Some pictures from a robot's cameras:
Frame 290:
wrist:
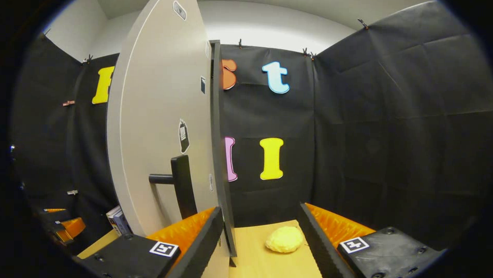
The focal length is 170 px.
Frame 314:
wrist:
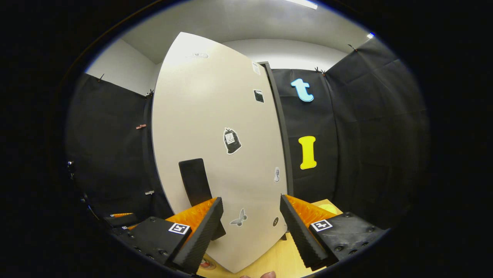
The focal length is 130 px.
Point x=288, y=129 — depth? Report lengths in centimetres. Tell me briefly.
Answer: The depth is 89.7 cm.
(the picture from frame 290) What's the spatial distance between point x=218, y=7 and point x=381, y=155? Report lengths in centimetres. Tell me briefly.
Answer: About 172.4 cm, straight-line.
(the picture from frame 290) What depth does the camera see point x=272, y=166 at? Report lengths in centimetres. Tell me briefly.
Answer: About 100.5 cm.
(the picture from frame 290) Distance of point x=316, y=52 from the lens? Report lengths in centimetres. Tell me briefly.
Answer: Roughly 113.4 cm from the viewpoint.
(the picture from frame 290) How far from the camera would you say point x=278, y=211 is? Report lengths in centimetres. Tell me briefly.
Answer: 102.5 cm from the camera.
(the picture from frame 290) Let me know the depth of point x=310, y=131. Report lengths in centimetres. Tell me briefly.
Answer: Depth: 104.5 cm.
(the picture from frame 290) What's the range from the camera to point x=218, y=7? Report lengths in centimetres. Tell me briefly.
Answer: Estimated at 103.3 cm.
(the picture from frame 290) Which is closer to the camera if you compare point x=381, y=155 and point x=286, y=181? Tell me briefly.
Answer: Point x=381, y=155, by the look of it.
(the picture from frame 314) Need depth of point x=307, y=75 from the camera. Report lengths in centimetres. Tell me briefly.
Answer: Around 90.3 cm.
